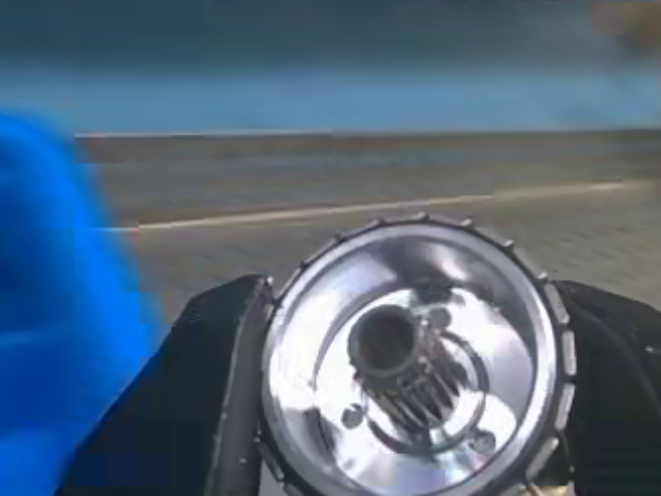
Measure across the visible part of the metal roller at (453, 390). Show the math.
Physical size ≈ 3.6 cm
Endpoints: (263, 342), (568, 419)
Size in pixels = √((568 - 263)² + (419 - 342)²) = 315 px
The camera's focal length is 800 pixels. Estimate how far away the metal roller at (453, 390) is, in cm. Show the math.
Distance from the camera = focal length × physical size / size in pixels = 800 × 3.6 / 315 = 9.1 cm
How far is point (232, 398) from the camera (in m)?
0.076
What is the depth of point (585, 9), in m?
0.711
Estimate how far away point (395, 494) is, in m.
0.086
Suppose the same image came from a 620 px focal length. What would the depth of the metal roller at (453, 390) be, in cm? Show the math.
Distance from the camera = focal length × physical size / size in pixels = 620 × 3.6 / 315 = 7.1 cm
